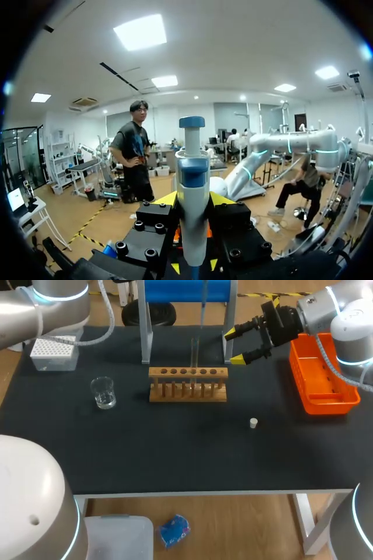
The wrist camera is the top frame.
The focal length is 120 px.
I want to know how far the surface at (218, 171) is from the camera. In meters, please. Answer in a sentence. From where the picture was taken, the surface at (218, 171) is about 1.746 meters away.
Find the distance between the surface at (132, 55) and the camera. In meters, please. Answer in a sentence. Measured from the camera, the surface at (132, 55) is 1.391 meters away.
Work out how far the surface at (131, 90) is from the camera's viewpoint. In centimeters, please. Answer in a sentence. The depth of the surface at (131, 90) is 295.7 centimeters.
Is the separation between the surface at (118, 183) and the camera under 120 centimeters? No.
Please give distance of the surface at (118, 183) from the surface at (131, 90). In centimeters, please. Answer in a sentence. Going straight from the surface at (118, 183) to the surface at (131, 90) covers 249.1 centimeters.
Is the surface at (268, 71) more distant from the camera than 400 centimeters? No.
